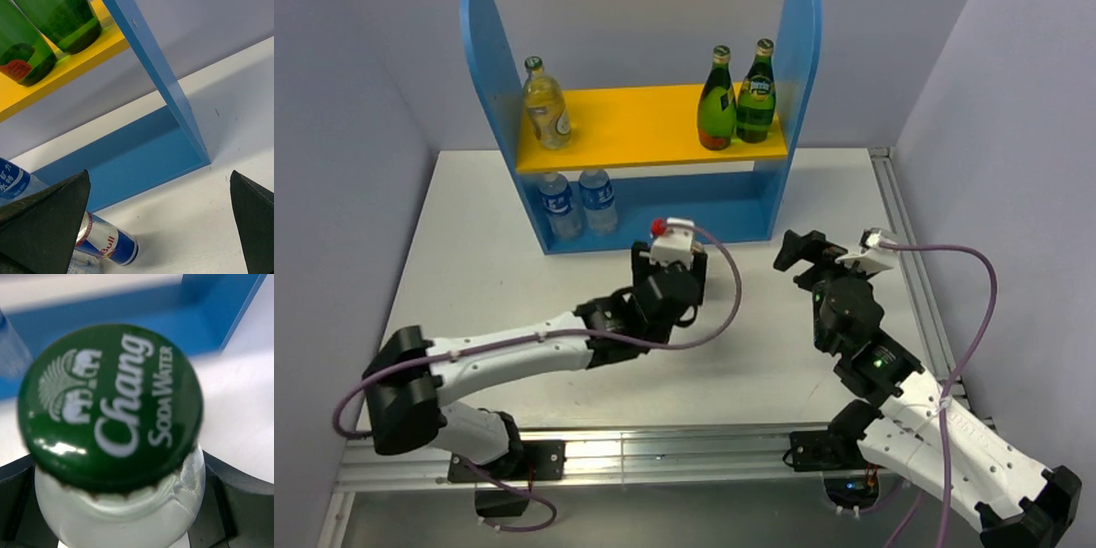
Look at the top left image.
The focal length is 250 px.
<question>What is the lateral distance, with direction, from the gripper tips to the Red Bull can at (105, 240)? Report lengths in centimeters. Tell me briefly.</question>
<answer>Estimate: 8.4 centimeters left.</answer>
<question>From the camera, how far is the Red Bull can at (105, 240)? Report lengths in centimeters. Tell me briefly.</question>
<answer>Depth: 35.0 centimeters.</answer>
